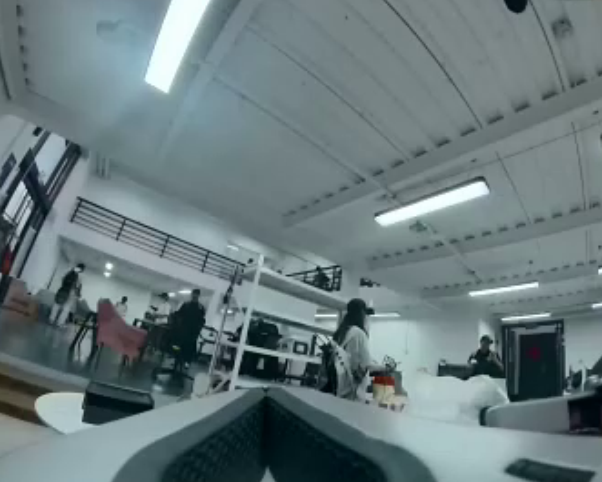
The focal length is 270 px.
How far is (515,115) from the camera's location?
1.866m

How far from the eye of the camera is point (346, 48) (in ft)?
5.516

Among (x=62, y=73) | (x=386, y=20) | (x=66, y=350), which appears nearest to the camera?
(x=386, y=20)

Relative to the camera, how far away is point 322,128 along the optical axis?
241.9cm

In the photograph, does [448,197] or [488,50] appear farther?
[448,197]

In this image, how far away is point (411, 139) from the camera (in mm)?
2366

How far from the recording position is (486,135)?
2057 millimetres

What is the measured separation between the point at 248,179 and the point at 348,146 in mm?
1343

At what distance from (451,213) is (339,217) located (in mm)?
1485

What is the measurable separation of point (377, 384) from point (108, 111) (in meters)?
3.826

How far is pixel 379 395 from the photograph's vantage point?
220.4 cm

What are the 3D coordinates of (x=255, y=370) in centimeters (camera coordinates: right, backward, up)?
(-61.9, -364.8, -183.4)

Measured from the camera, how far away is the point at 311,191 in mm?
3386

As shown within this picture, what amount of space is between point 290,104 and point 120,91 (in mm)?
1668

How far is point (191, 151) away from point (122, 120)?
0.857m

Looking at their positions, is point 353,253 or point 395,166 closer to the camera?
point 395,166

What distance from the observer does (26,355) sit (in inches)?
75.12

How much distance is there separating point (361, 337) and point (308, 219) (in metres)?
1.820

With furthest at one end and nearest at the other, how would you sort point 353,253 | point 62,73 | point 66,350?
1. point 353,253
2. point 66,350
3. point 62,73

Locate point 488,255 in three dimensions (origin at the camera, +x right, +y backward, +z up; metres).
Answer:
(3.087, -4.142, -0.240)

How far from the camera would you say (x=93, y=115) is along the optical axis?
7.999 ft

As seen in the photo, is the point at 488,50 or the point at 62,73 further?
the point at 62,73

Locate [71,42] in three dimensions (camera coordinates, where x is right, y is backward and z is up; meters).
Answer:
(-1.941, -1.595, 1.744)
